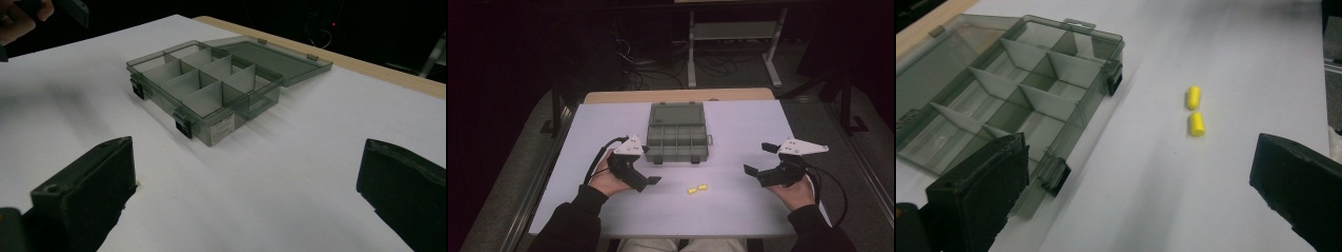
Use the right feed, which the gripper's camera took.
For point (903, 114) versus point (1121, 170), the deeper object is point (903, 114).
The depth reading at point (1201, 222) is 18.5 cm.
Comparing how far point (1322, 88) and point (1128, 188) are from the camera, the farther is point (1322, 88).
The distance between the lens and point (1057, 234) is 18.3 cm.
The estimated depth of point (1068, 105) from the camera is 20.7 cm.
